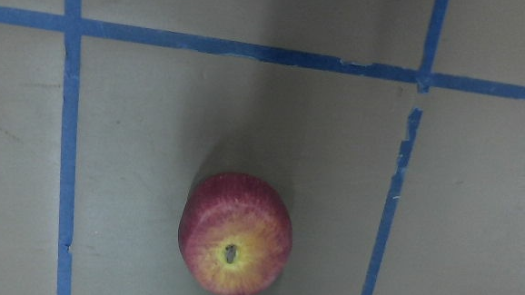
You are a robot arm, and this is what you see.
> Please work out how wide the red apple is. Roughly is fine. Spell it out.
Seven centimetres
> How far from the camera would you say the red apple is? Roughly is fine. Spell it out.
Twenty-five centimetres
